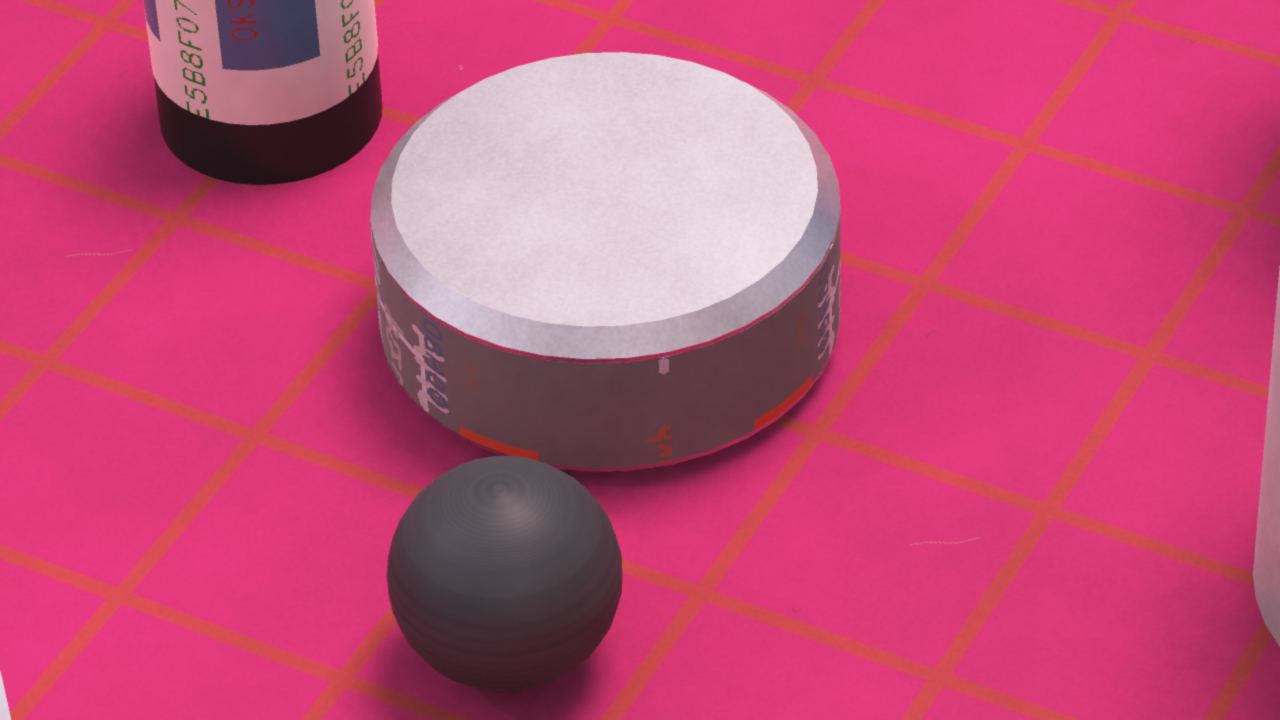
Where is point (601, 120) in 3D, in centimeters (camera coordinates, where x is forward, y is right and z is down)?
(82.9, -0.7, -4.4)

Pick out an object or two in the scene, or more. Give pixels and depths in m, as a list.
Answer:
- can (607, 261): 0.800 m

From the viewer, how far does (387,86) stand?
895 millimetres

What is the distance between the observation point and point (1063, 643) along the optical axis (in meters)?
0.776

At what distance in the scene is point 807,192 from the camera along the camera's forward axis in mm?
812

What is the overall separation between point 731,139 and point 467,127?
0.159 feet

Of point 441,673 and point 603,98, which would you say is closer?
point 441,673

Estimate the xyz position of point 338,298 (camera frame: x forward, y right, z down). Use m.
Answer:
(0.848, -0.056, -0.012)

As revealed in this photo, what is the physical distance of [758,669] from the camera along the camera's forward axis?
77.3 cm

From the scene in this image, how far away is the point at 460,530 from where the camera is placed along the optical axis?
74.7cm

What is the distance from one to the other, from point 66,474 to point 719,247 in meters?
0.125

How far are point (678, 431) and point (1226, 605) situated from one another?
0.101 metres

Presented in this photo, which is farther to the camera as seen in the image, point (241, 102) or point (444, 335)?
point (241, 102)

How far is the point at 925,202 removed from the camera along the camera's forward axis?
864mm

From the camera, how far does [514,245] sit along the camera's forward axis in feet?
2.638

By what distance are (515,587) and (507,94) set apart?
12.6 cm

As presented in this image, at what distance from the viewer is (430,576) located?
0.748 m
